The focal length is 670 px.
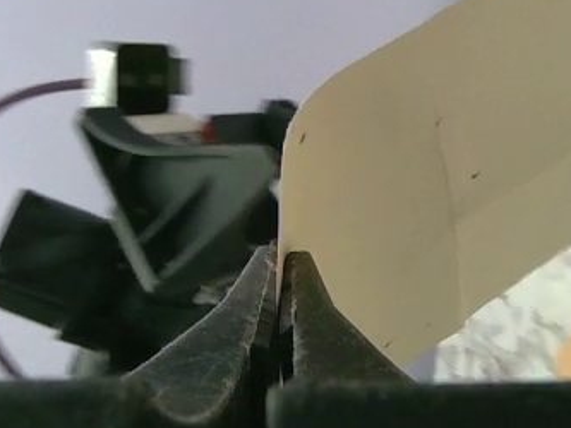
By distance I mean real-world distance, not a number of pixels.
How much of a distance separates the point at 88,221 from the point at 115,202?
93 mm

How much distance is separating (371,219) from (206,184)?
133 millimetres

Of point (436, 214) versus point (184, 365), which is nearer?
point (184, 365)

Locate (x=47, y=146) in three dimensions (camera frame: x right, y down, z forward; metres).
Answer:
(-0.304, -0.087, 0.868)

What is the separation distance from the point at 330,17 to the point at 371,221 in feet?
2.633

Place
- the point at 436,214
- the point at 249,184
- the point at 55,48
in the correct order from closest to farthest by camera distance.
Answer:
1. the point at 436,214
2. the point at 249,184
3. the point at 55,48

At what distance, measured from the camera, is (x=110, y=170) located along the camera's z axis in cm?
31.4

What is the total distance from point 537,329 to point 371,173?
53.1cm

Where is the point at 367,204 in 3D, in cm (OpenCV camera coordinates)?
(1.9, -0.2, 15.7)

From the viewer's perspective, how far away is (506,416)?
0.033 metres

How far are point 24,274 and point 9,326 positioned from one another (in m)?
0.535

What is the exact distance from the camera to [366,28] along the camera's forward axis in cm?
92.0

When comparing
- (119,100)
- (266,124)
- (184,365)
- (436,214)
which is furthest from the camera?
(266,124)

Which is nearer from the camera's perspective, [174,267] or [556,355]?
[174,267]

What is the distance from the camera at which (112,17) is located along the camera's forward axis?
2.890 ft

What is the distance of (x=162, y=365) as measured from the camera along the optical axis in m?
0.086

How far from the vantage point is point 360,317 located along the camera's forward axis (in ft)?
0.576

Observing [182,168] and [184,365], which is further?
[182,168]

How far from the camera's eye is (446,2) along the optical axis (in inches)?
36.73

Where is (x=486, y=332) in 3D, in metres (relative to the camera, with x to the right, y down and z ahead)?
(0.220, 0.130, 0.735)

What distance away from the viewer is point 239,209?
26.7cm

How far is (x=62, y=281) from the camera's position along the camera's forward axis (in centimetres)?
38.4

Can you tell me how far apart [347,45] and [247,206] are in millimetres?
699
